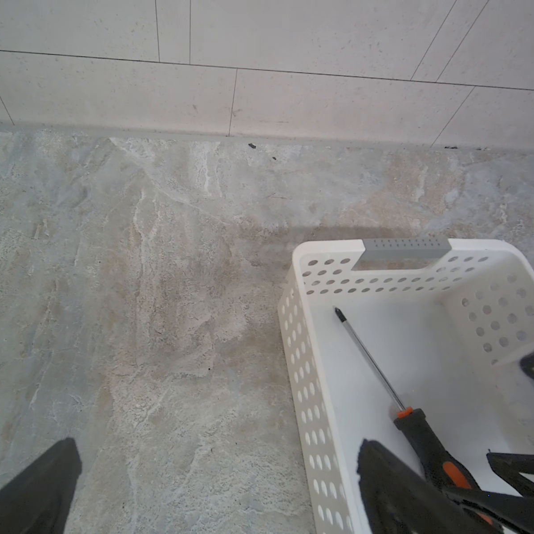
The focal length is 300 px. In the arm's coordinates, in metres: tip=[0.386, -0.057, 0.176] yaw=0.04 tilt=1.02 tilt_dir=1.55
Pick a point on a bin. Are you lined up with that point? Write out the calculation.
Bin: at (327, 249)
Going straight down, the gripper lands at: (206, 453)
Gap right in the picture ≈ 0.086 m
Gap up in the picture ≈ 0.126 m
Picture right, in the arm's axes = (cos(yaw), sin(yaw)) = (cos(0.04), sin(0.04)) = (0.999, 0.040)
Picture up, in the arm's axes = (-sin(yaw), cos(yaw)) = (-0.040, 0.999)
Move = gap right × picture right + gap up × picture up = 0.086 × (0.999, 0.040) + 0.126 × (-0.040, 0.999) = (0.081, 0.129) m
Goal = tip + move = (0.386, -0.057) + (0.081, 0.129) = (0.467, 0.072) m
Distance to move = √(0.081² + 0.129²) = 0.152 m
Lined up (within 0.02 m)? 0.152 ≥ 0.02, so no
